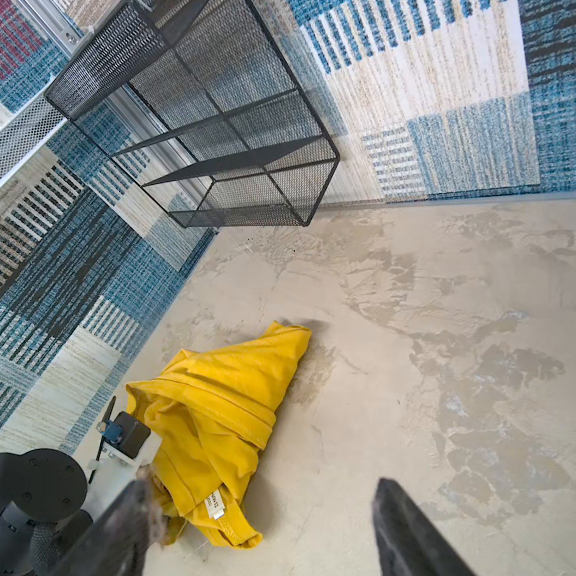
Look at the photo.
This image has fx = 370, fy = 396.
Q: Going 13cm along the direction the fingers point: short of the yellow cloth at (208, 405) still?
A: Yep
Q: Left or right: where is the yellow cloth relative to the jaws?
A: Left
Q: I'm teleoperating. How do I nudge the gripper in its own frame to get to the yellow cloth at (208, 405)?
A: Left by 5.6cm, then down by 20.0cm, then forward by 25.1cm
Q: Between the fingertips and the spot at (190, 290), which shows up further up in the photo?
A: The spot at (190, 290)
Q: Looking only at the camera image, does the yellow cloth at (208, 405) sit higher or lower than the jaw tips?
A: Higher
